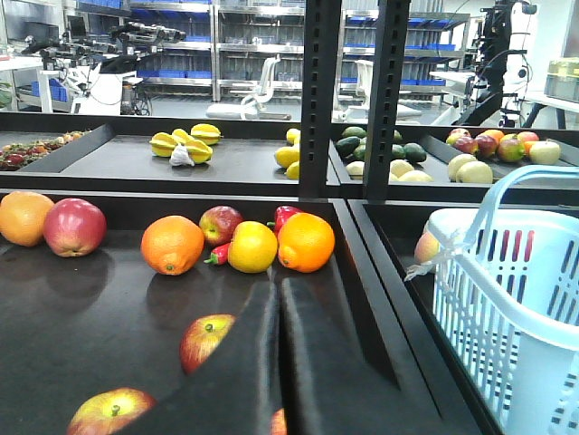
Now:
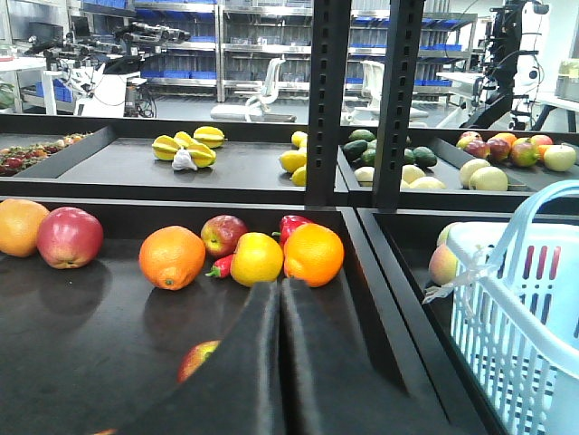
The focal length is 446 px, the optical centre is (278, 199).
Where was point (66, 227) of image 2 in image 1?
[71, 217]
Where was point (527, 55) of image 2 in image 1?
[516, 54]
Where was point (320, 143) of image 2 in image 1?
[313, 138]
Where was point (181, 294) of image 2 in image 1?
[181, 280]
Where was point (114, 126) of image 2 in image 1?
[112, 124]
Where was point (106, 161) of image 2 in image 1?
[106, 157]
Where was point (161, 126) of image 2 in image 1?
[158, 124]
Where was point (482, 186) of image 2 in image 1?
[468, 179]
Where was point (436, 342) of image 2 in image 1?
[417, 316]
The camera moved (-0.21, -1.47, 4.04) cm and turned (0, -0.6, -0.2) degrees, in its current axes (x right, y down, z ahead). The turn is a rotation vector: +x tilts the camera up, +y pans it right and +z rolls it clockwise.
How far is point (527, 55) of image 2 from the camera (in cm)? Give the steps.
Match in image 1: (516, 54)
Lens distortion: small
Without the rotation = (516, 54) rotated by (0, 0.6, 0.2) degrees = (523, 54)
Disparity in x = 523 - 527 = -4 px, too small to triangulate
Depth by eye ~ 215.8 cm
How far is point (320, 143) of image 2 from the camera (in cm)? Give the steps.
Match in image 1: (313, 138)
Lens distortion: small
Without the rotation = (313, 138) rotated by (0, 0.6, 0.2) degrees = (318, 138)
Disparity in y = 138 - 143 = -5 px, too small to triangulate
Depth by eye ~ 79.8 cm
